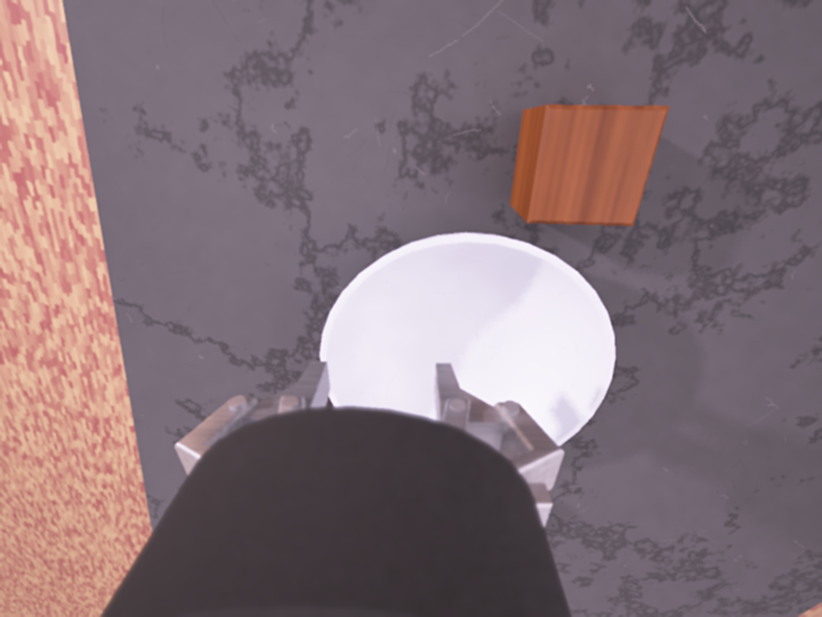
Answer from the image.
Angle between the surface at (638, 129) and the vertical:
90°
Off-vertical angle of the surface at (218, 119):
90°
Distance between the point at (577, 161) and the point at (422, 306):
10.6 centimetres
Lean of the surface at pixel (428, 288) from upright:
85°
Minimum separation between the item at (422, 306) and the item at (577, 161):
0.8 centimetres
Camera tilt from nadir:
28°
